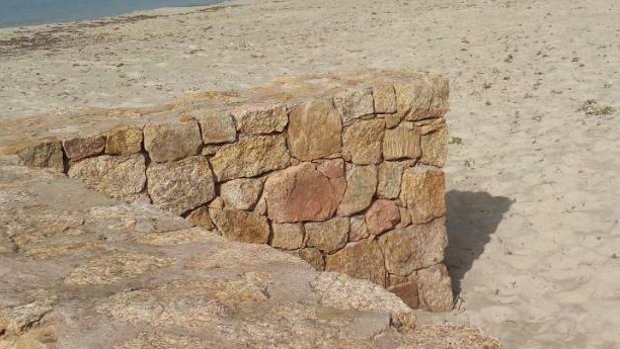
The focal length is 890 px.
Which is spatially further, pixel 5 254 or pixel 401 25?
pixel 401 25

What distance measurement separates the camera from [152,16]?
23.8 metres

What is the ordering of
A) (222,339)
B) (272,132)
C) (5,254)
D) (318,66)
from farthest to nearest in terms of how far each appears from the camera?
(318,66) > (272,132) > (5,254) > (222,339)

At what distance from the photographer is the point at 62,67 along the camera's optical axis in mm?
14677

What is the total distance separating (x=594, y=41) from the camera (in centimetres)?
1220

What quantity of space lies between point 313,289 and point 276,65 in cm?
1083

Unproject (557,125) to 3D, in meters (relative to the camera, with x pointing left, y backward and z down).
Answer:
(-2.38, -8.36, -0.47)

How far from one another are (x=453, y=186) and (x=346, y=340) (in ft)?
16.1

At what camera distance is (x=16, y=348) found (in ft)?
8.46

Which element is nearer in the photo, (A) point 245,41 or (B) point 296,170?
(B) point 296,170

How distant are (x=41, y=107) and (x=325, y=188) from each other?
7640 mm

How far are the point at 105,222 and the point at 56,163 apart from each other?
880 millimetres

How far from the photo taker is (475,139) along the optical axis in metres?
8.46

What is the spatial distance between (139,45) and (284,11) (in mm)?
6088

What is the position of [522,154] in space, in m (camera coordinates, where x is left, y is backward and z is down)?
(-1.89, -7.81, -0.18)

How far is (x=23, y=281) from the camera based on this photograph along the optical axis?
2.81 m

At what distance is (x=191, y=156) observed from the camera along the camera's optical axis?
4.44 metres

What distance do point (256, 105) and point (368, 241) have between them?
41.7 inches

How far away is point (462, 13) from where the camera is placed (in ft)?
58.2

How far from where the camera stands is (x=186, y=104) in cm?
486

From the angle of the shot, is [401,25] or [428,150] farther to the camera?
[401,25]

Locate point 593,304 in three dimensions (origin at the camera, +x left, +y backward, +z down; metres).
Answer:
(-1.64, -5.04, 0.76)

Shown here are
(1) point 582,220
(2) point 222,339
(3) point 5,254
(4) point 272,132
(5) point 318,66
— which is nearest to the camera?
(2) point 222,339
